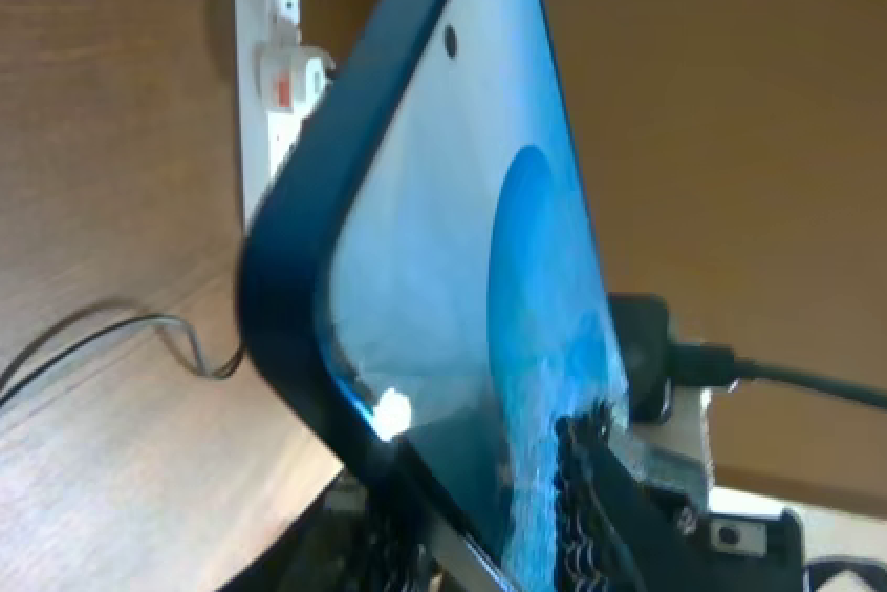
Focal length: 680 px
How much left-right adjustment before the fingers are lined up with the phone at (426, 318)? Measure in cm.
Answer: left: 0.7
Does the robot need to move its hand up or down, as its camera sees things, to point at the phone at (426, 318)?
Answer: up
